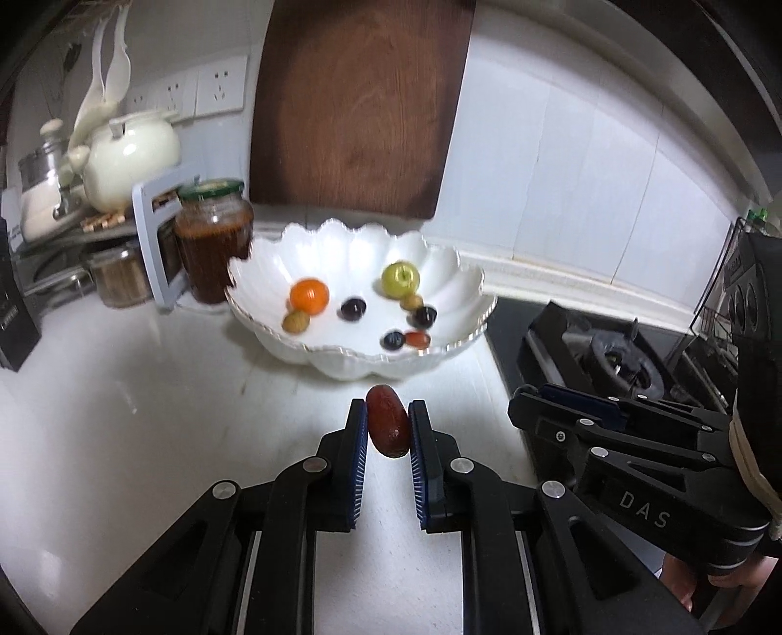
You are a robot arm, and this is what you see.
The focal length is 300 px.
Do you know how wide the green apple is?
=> 0.047 metres
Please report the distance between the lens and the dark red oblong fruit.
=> 0.116 metres
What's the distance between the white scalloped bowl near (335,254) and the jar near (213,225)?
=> 0.178 metres
